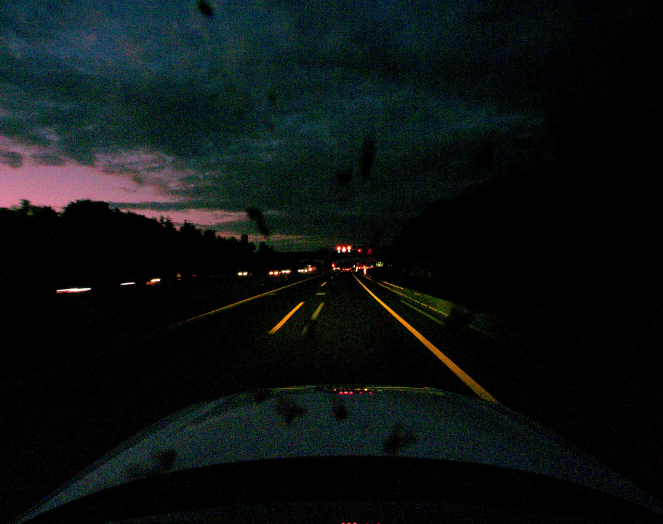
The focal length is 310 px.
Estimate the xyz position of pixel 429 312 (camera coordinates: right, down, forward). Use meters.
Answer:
(3.16, 1.61, 10.06)

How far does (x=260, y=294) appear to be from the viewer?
60.4 feet

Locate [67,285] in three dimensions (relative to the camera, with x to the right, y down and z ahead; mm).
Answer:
(-30881, 2688, 37298)

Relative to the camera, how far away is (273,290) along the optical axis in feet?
71.5

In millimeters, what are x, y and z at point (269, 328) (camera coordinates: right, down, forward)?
(-1561, 1665, 7983)

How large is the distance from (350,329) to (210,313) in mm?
5772

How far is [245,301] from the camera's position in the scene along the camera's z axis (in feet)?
48.0

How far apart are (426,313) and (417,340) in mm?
3719

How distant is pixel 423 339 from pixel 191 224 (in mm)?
81013

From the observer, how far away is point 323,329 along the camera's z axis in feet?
25.3

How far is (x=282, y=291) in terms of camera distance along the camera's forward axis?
65.3 feet

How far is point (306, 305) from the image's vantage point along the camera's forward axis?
1284cm

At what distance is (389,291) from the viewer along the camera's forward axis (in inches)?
730

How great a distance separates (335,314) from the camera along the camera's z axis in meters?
9.98

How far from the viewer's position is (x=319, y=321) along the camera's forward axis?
8.85 metres
